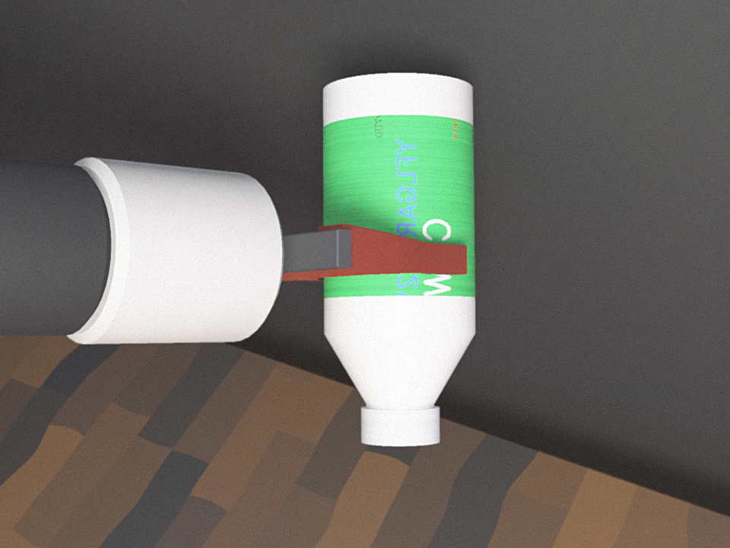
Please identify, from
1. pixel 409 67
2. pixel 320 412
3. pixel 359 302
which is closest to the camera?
pixel 359 302

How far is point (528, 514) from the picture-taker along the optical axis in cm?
55.4

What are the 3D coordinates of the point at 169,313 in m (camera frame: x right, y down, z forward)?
(-0.059, 0.012, 0.335)

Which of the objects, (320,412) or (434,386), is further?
(320,412)

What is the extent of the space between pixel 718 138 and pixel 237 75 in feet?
0.798

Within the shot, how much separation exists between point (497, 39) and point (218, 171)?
0.462 feet

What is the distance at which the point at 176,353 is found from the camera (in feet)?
2.256

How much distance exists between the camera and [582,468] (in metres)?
0.563

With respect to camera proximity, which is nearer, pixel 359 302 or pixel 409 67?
pixel 359 302

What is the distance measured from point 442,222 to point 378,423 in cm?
7.8

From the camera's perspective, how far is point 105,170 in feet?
1.079

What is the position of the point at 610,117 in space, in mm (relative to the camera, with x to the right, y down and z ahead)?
(98, -63, 442)

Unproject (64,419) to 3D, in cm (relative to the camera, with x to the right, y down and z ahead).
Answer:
(-18.4, 8.9, 67.6)

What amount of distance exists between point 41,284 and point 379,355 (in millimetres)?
137

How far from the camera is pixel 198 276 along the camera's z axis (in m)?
0.335

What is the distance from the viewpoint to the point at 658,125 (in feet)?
1.418

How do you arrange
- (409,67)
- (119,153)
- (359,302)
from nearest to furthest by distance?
(359,302) < (409,67) < (119,153)

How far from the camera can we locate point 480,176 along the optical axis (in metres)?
0.515

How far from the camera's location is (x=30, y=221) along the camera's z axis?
0.302 m

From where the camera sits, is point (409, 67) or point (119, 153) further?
point (119, 153)

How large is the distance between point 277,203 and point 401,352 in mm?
249

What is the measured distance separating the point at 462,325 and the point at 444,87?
8.8cm

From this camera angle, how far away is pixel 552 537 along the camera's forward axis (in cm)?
54.2
